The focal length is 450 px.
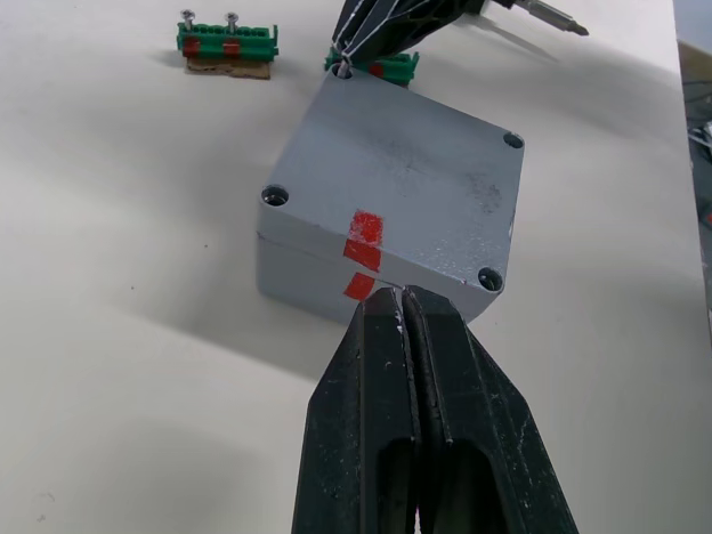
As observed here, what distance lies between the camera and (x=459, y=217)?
0.13 metres

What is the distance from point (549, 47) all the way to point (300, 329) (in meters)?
0.26

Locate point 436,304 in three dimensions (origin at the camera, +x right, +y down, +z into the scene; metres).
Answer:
(0.014, 0.007, 0.080)

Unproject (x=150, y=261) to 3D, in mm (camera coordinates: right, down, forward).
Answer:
(-71, -2, 153)

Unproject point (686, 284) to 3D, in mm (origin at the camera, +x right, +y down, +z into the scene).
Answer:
(154, 8, 207)

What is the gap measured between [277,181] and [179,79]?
0.12m

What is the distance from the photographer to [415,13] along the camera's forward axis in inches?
6.37

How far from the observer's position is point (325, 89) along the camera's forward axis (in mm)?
150

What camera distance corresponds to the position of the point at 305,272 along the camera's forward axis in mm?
138

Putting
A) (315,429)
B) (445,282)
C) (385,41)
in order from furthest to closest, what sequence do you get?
1. (385,41)
2. (445,282)
3. (315,429)

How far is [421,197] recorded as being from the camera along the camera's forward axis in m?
0.13

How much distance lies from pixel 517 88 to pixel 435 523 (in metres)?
0.25

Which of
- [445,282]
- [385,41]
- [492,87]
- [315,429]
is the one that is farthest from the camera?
[492,87]

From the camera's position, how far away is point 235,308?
0.501ft

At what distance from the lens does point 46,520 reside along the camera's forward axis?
109 millimetres

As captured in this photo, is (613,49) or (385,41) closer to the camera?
(385,41)

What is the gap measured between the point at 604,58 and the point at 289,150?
0.881 feet

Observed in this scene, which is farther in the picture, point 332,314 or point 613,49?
point 613,49

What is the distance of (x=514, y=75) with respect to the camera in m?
0.26

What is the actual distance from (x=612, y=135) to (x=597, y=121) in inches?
0.47

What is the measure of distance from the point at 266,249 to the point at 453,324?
75mm

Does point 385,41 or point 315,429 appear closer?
point 315,429

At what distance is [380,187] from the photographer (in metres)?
0.13
